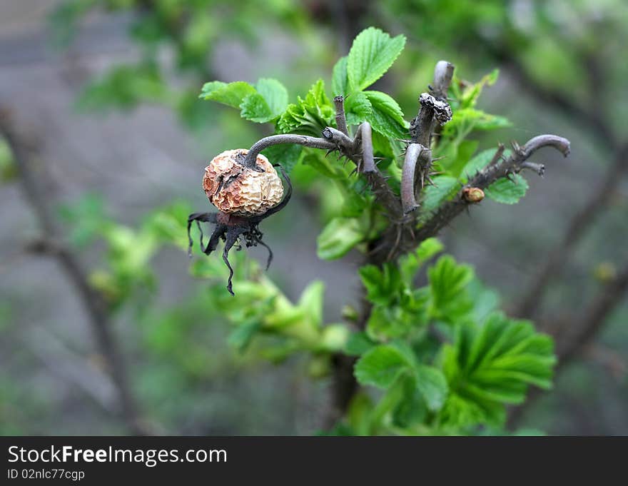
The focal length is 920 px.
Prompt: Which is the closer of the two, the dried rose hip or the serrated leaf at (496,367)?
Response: The dried rose hip

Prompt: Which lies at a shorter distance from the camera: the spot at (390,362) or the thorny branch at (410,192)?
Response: The thorny branch at (410,192)

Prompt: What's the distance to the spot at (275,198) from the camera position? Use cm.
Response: 22.2 centimetres

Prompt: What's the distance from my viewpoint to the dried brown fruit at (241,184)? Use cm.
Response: 21.8 centimetres

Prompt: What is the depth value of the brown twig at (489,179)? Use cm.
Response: 23.5 centimetres

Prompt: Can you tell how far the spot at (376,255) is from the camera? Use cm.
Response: 26.5 centimetres

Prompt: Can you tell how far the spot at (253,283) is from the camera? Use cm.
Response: 30.2 centimetres

